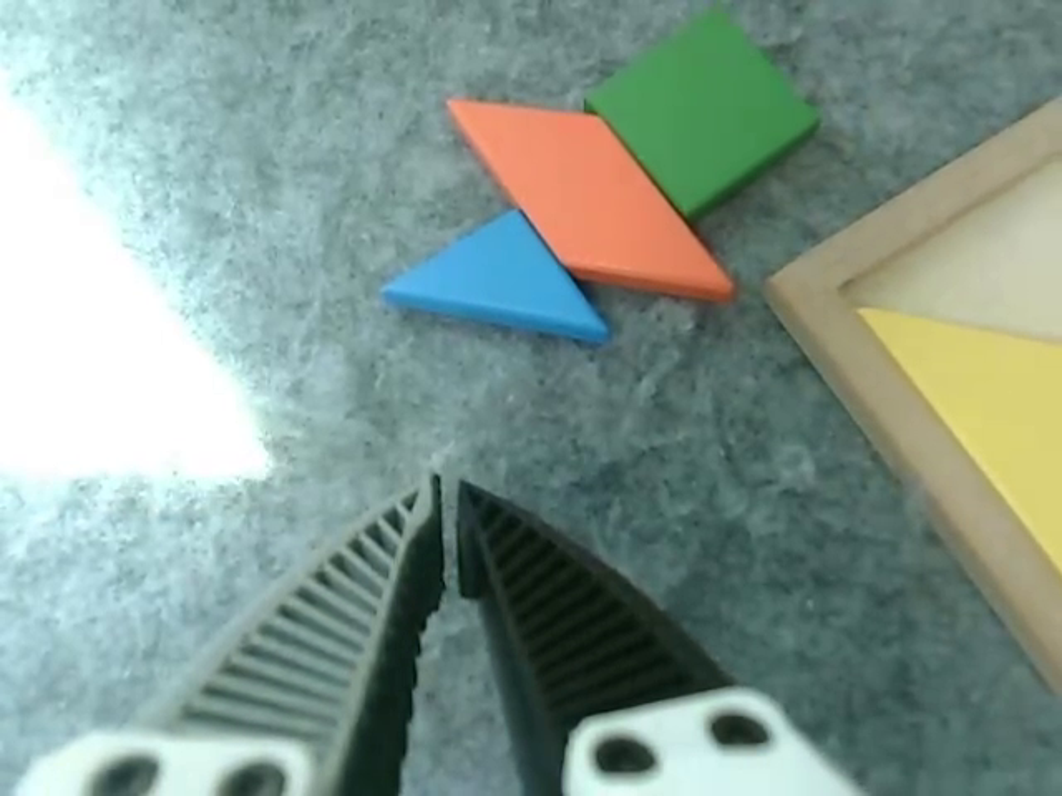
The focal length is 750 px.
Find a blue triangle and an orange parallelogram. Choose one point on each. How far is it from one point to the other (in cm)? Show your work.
Blue triangle: pixel (498, 282), depth: about 13.9 cm
Orange parallelogram: pixel (589, 198), depth: about 14.3 cm
Offset in the image plane: about 2.4 cm
Depth offset = 14.3 - 13.9 = 0.4 cm
Straight-line distance = sqrt(offset in the image plane^2 + depth offset^2) = sqrt(2.4^2 + 0.4^2) = 2.4 cm
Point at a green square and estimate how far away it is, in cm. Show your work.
Position in the image: (702, 106)
Edge pixels: (642, 164), (764, 54)
Size in pixels = sqrt((764 - 642)^2 + (164 - 54)^2) = 164 px
Physical size: about 3.2 cm
Distance = focal length * physical size / size in pixels = 750 * 3.2 / 164 = 14.6 cm
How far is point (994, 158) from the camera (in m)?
0.142
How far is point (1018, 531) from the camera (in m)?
0.132
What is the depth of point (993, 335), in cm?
13.7
